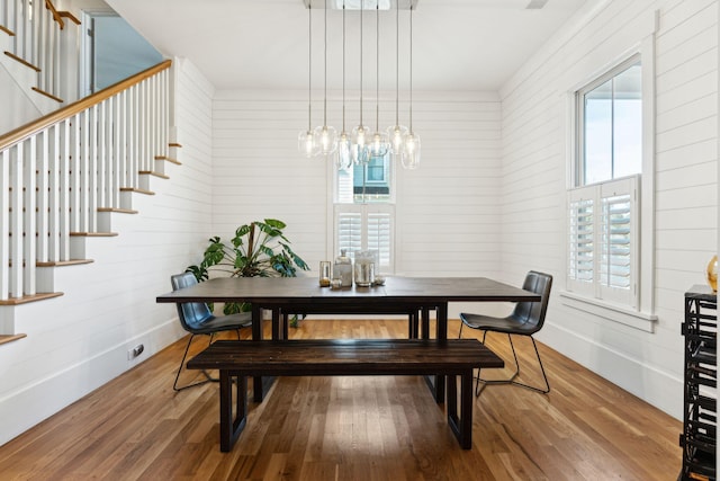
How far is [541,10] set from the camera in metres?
3.68

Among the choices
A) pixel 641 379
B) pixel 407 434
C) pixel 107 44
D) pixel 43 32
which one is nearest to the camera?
pixel 407 434

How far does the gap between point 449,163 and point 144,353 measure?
416 centimetres

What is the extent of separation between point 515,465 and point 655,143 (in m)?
2.21

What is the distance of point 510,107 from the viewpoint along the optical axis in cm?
538

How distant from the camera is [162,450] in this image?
223cm

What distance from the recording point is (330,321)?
18.4ft

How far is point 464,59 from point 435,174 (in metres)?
1.52

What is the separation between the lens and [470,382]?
2311 mm

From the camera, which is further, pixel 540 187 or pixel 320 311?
pixel 540 187

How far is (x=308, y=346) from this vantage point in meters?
2.50

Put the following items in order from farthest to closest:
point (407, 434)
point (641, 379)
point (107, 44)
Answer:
point (107, 44) > point (641, 379) > point (407, 434)

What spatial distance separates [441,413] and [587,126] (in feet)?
9.31

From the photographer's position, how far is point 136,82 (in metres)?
3.73

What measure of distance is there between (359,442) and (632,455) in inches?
54.8

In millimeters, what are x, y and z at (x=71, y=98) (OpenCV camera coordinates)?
(-2939, -1444, 4402)

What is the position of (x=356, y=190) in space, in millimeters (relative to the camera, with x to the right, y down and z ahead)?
(-53, -662, 5777)

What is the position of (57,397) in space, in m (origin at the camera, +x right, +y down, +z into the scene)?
(-1.89, 0.98, 2.71)

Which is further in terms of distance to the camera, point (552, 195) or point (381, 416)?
point (552, 195)

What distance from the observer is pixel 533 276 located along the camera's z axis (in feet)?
11.3

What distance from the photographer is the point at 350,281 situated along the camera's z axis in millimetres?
2984

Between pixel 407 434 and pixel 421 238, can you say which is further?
pixel 421 238

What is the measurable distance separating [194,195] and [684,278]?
4627 mm
